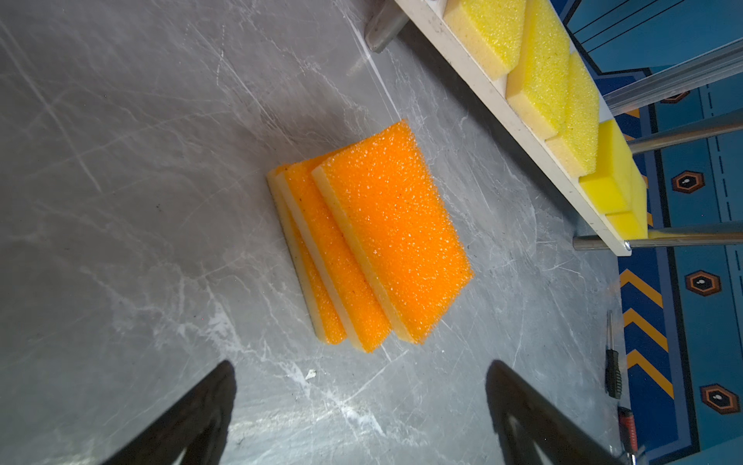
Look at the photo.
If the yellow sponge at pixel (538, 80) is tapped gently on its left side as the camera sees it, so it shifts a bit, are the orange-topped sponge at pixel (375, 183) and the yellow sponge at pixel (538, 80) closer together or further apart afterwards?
further apart
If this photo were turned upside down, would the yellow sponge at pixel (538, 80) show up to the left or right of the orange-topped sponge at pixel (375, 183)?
left
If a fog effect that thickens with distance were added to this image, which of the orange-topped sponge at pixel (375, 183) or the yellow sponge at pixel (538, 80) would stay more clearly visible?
the orange-topped sponge
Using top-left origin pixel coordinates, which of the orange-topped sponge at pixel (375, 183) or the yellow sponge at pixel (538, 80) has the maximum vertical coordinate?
the orange-topped sponge
